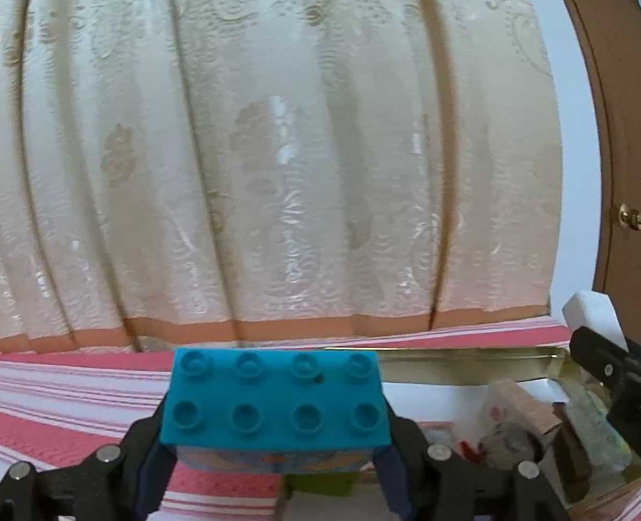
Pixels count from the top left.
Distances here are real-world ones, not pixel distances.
measured distance the spot at (444, 429) to the spot at (178, 265): 33 cm
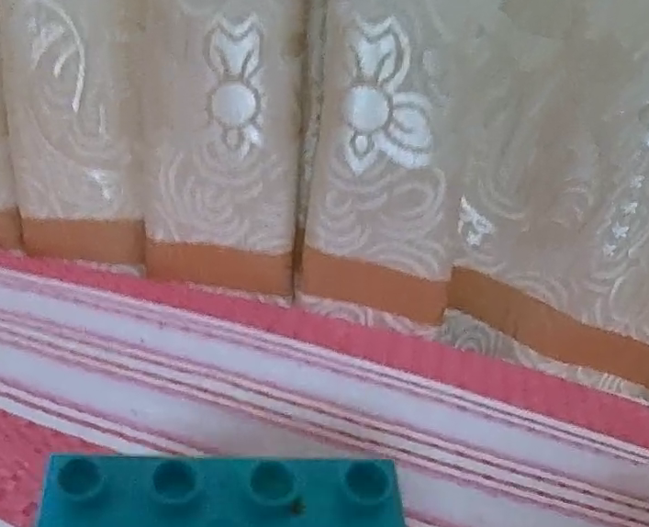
measured distance the spot at (5, 472) to the spot at (626, 89): 35 cm
